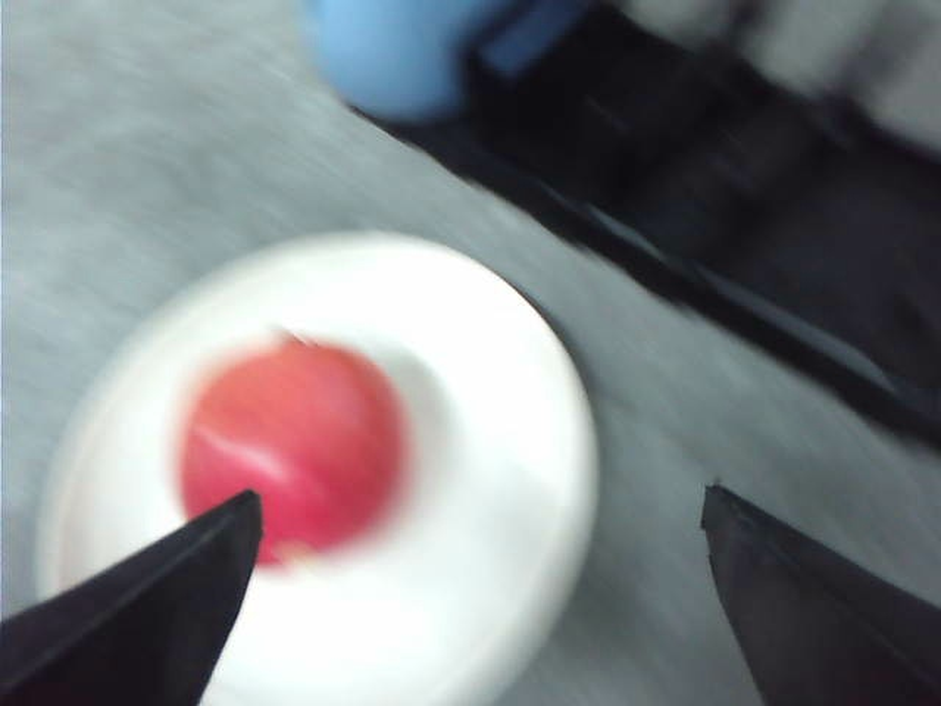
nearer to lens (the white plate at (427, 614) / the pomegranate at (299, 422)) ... the pomegranate
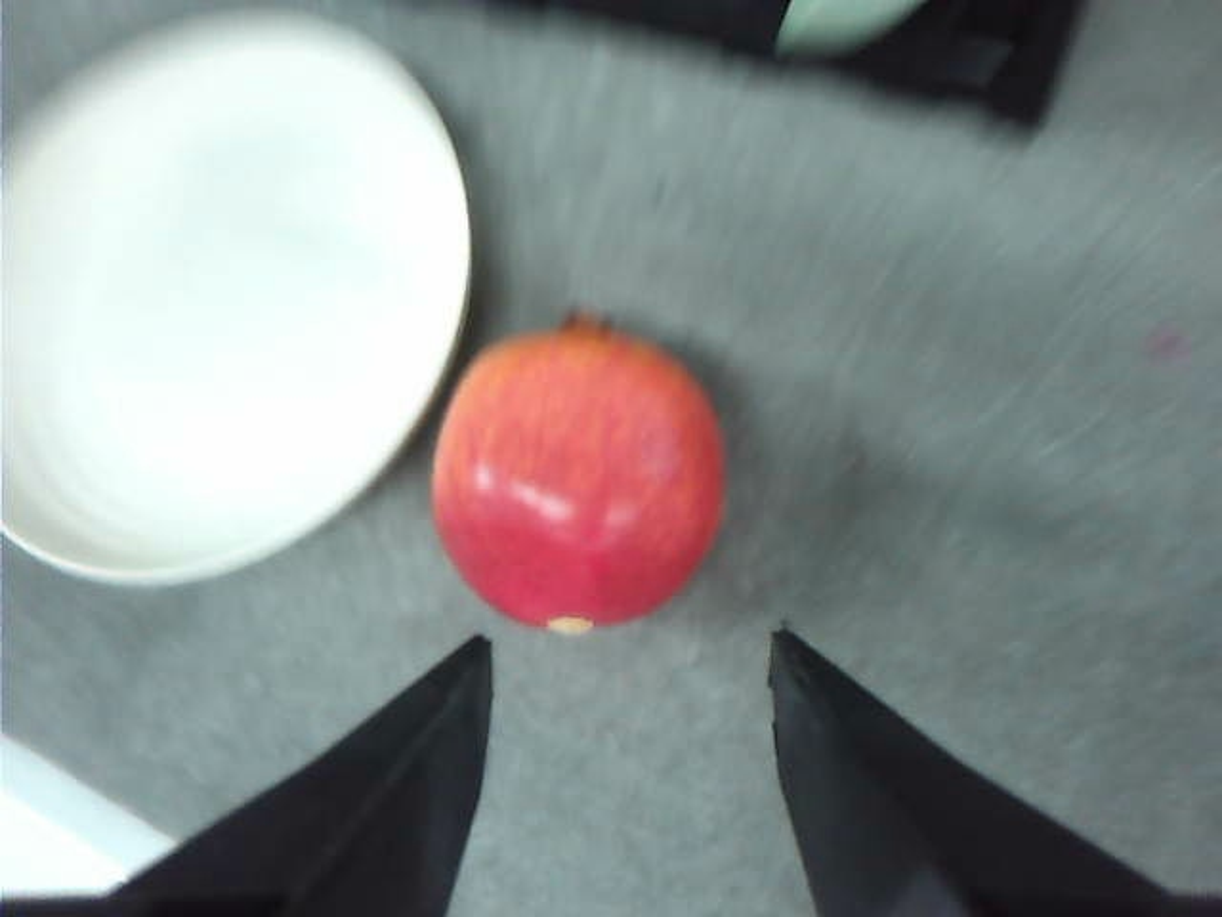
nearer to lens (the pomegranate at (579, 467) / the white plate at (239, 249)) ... the pomegranate
